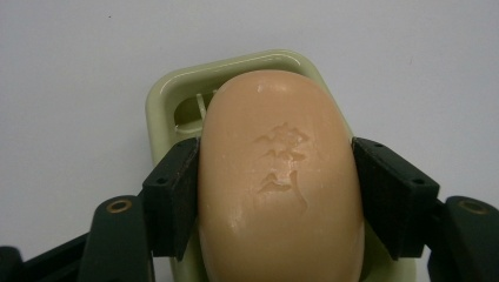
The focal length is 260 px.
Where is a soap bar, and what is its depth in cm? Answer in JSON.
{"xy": [279, 205], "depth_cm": 7.2}
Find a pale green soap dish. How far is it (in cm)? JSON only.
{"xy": [183, 92], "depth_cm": 12.5}
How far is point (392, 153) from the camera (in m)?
0.08
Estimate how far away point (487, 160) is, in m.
0.14
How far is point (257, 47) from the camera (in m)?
0.17
